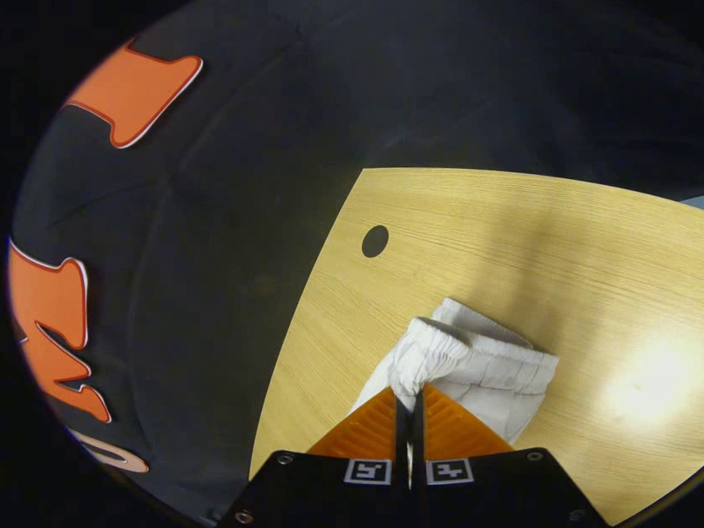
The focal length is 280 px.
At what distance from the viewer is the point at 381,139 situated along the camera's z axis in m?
0.510

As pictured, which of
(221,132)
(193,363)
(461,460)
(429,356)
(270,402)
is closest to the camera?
(461,460)

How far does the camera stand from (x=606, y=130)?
297mm

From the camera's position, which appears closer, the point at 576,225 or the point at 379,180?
the point at 576,225

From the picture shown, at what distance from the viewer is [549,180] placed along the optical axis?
0.812 ft

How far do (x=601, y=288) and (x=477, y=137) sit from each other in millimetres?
486

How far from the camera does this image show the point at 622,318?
14.1 centimetres

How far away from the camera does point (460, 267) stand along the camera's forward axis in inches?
11.60

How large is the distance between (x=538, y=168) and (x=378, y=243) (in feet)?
1.437

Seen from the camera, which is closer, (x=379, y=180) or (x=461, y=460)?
(x=461, y=460)

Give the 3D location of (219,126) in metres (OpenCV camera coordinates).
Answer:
(-0.204, -0.221, 0.311)

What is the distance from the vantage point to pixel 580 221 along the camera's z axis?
204 mm

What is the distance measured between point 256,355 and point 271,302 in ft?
0.412

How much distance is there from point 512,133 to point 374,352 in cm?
57.0

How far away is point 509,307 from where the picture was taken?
0.760 feet

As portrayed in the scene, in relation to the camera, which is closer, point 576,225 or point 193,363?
point 576,225

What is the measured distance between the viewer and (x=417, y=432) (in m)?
0.087

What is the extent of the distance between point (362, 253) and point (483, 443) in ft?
1.244

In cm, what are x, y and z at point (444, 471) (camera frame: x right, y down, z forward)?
(2.3, 7.1, 5.4)

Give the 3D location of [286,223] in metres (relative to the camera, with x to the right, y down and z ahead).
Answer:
(-0.115, -0.078, 0.453)

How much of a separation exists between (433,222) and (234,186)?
11.77 inches

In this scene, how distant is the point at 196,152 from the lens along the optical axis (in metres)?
0.307

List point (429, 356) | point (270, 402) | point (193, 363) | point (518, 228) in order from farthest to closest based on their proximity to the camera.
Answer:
1. point (270, 402)
2. point (193, 363)
3. point (518, 228)
4. point (429, 356)
